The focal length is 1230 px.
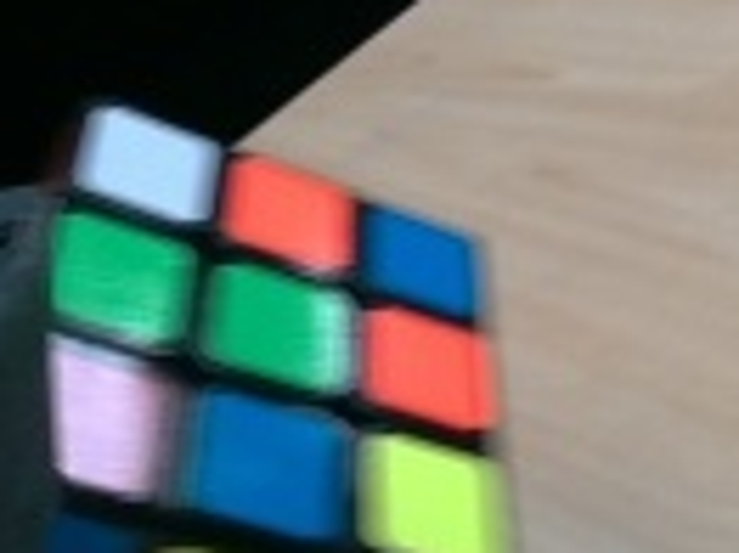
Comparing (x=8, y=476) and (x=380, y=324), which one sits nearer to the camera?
(x=8, y=476)

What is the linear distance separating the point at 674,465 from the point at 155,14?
3.126ft

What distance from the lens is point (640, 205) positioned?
1.289 feet

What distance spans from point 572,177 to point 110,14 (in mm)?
809

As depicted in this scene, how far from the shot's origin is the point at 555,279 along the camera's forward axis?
379 mm

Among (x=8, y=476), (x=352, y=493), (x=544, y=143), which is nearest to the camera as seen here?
(x=8, y=476)

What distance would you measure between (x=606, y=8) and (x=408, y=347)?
1.266 feet

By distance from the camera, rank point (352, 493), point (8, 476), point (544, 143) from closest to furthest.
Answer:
point (8, 476), point (352, 493), point (544, 143)

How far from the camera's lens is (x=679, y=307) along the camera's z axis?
348 mm

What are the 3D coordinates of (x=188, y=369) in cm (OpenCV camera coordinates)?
(-2.0, 1.0, 13.7)

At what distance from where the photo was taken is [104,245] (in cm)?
14.4

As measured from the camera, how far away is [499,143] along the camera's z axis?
457mm

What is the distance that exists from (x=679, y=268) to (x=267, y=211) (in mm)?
227

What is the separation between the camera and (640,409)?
0.322m

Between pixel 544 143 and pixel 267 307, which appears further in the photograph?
pixel 544 143

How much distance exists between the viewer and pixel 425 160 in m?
0.469

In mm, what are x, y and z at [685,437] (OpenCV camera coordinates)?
(78, 40, 309)

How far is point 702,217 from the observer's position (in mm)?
375

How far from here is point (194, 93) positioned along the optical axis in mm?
1200

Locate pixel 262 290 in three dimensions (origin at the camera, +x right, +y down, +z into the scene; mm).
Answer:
(-13, 2, 150)

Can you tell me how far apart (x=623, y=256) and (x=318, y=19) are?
95.5cm

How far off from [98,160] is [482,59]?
1.257ft
